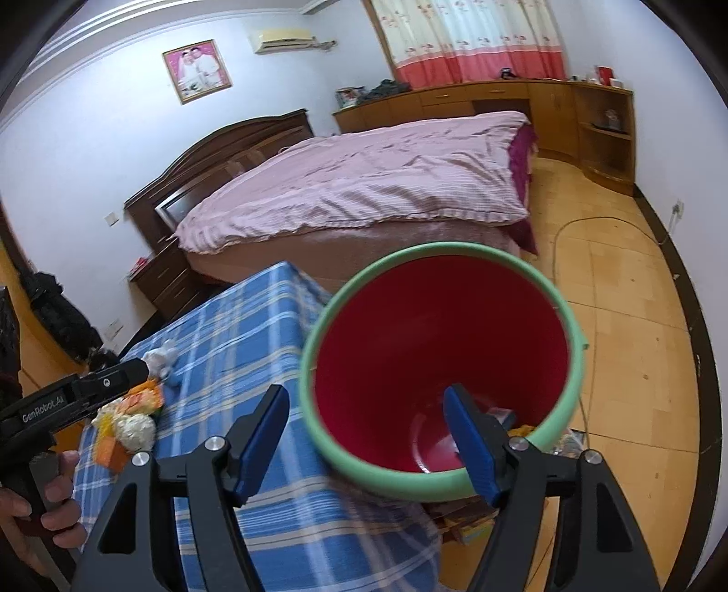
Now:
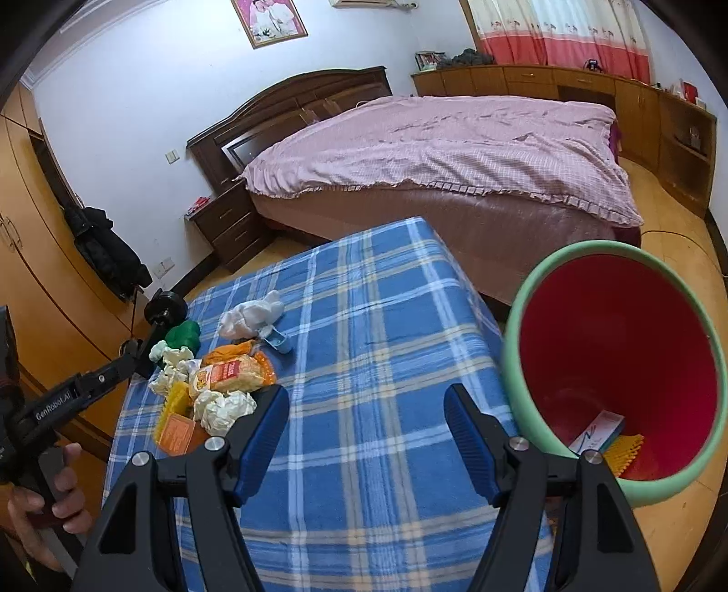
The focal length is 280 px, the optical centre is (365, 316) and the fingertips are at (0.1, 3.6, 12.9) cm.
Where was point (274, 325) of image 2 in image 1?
[172, 367]
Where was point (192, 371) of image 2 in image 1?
[118, 407]
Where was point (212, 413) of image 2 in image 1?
[121, 428]
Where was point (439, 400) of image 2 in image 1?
[254, 408]
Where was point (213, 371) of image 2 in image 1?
[126, 402]
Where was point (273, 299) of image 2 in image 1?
[169, 346]
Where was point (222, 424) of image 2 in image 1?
[127, 435]
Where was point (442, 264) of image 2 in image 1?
[286, 300]
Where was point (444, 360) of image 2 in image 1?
[265, 377]
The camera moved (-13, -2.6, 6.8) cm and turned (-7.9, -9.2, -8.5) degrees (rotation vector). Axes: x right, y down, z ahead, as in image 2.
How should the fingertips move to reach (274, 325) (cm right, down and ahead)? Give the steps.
In image 1: (172, 367)
Lens distortion: too large to triangulate
Depth by eye ≈ 33.4 cm
Right of the camera ≈ -11.3 cm
Down from the camera ≈ 1.1 cm
Offset = (right, down, depth) − fingertips = (-11.3, 1.1, 33.4) − (0.1, 3.6, 12.9) = (-11.4, -2.5, 20.5) cm
Is that point where the fingertips would close? no
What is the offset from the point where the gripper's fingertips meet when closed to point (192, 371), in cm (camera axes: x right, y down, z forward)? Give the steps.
In image 1: (118, 407)
Lens distortion: too large to triangulate
Depth by eye ≈ 28.5 cm
Right of the camera ≈ -20.7 cm
Down from the camera ≈ 6.6 cm
Offset = (right, down, depth) − fingertips = (-20.7, 6.6, 28.5) − (0.1, 3.6, 12.9) = (-20.8, 3.0, 15.6) cm
Is that point where the fingertips would close? no
